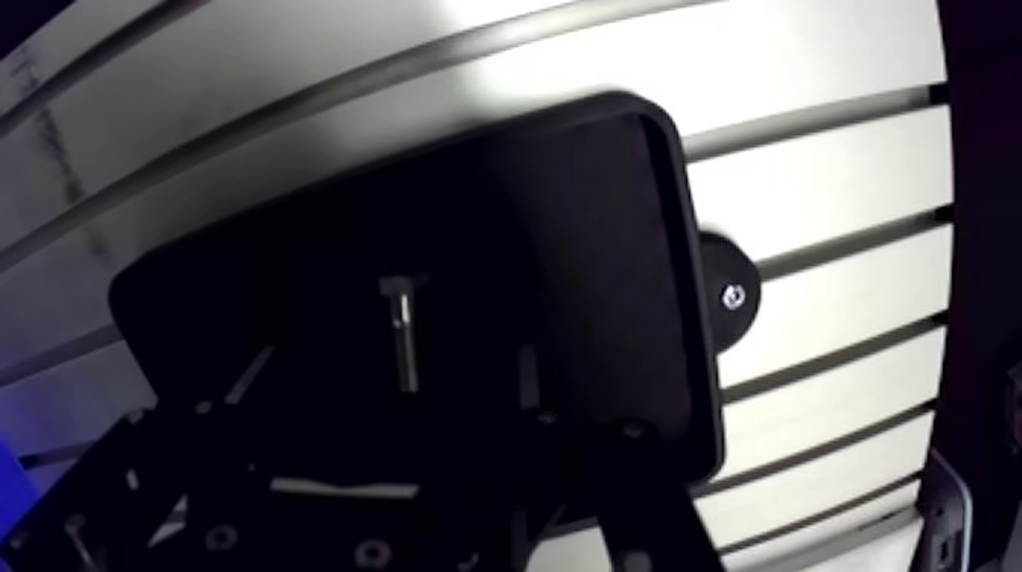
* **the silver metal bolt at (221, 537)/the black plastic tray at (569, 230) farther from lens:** The black plastic tray.
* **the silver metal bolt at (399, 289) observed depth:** 173 mm.
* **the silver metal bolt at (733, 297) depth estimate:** 187 mm.
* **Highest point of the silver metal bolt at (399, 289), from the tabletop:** 21 mm.
